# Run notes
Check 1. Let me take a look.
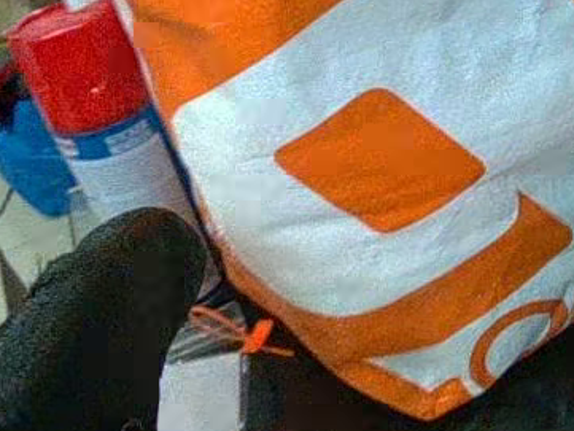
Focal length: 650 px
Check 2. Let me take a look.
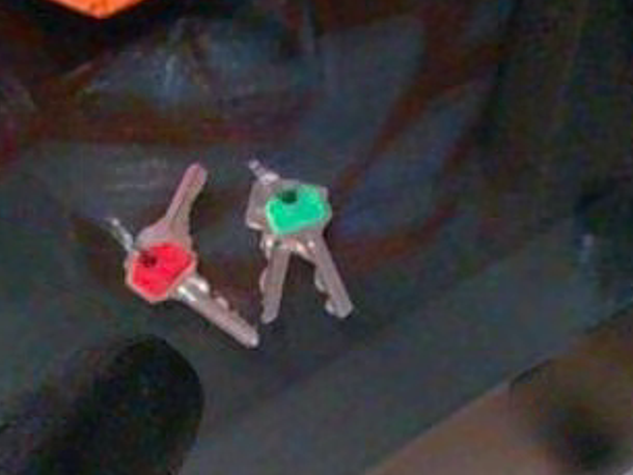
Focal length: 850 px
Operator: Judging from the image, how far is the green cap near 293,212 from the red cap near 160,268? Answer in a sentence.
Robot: That's roughly 44mm.
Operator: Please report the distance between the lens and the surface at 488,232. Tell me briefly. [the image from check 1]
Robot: About 255mm.
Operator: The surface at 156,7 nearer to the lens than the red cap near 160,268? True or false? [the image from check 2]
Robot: false
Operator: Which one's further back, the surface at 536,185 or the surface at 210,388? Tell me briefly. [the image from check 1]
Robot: The surface at 210,388.
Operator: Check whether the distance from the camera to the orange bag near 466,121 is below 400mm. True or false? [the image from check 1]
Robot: true
